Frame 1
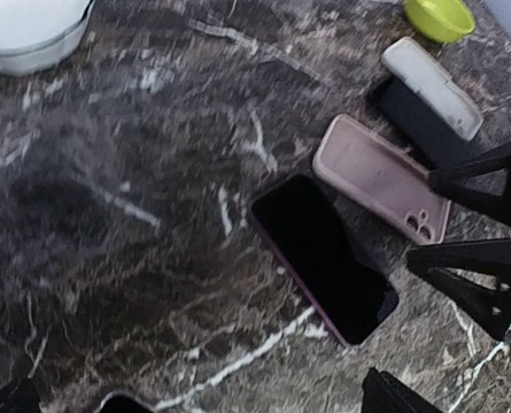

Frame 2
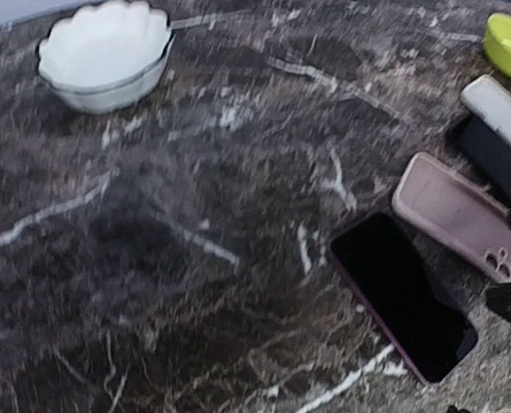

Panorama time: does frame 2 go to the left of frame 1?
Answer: Yes
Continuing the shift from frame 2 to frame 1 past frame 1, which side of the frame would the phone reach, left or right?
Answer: Left
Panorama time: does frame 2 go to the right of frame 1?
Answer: No
